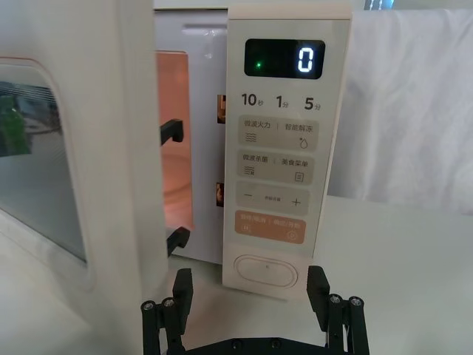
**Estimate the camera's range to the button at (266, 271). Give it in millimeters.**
261

